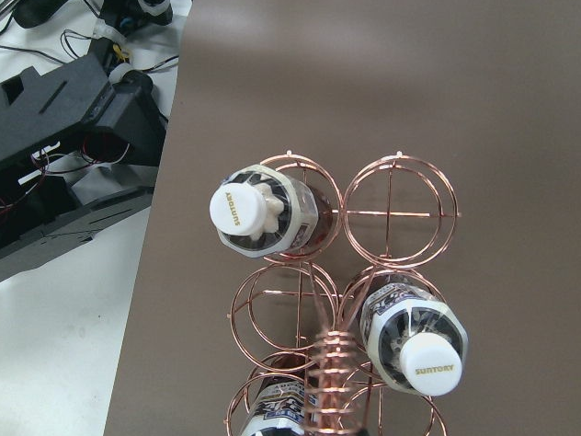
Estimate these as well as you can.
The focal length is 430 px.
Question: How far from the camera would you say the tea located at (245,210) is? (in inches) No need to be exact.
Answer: 10 inches

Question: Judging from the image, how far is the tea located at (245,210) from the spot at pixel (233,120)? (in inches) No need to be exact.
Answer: 10 inches

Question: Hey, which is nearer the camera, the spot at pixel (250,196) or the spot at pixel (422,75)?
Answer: the spot at pixel (250,196)

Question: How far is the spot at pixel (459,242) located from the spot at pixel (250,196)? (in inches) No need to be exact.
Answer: 11 inches

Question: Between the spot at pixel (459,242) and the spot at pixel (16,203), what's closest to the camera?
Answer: the spot at pixel (459,242)

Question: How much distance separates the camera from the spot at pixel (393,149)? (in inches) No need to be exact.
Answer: 18 inches

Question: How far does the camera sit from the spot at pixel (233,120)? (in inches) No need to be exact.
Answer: 18 inches

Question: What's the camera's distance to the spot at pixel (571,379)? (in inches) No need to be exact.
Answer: 17 inches

